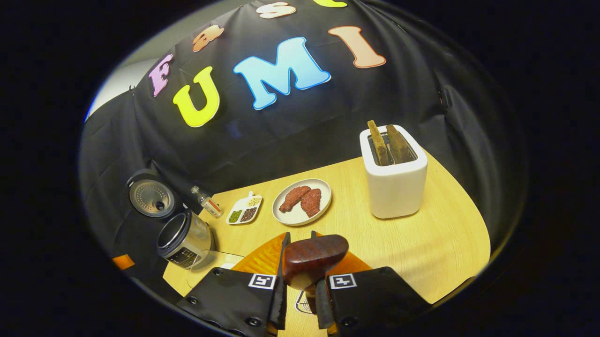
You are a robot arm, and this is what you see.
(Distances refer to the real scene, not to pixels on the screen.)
point (401, 172) to point (344, 203) dist = 0.218 m.
point (396, 182) to point (203, 151) dist = 0.875 m.
point (380, 192) / point (194, 117) distance = 0.863 m.
nearest pick (point (396, 182), point (194, 117)) = Point (396, 182).
depth at point (241, 65) = 0.460 m.
relative depth point (203, 151) wrt point (344, 203) = 0.308 m.
point (380, 192) or point (401, 172) in front = Point (401, 172).
